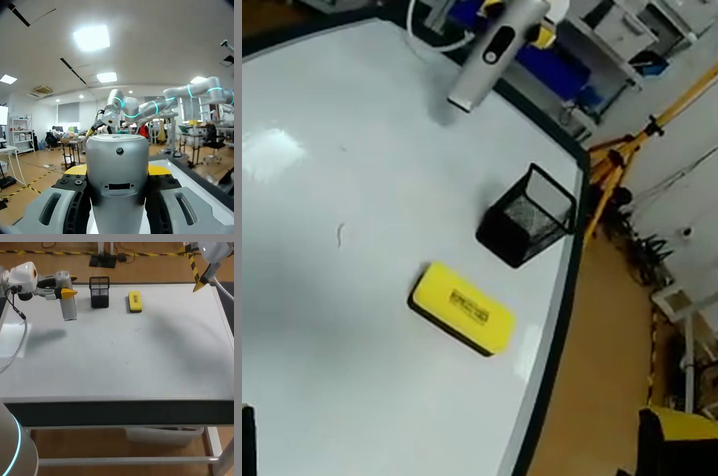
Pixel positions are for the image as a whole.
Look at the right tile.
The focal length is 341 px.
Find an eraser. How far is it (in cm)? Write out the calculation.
Position in the image: (464, 308)
Endpoints: (417, 279), (509, 342)
Size in the image = sqrt((509 - 417)^2 + (342 - 279)^2) = 112 px
True size: about 11.4 cm
Depth = focal length * true size / size in the image = 341 * 11.4 / 112 = 34.7 cm
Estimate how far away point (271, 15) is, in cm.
164.8
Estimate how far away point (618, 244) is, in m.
2.388
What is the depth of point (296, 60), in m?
0.421
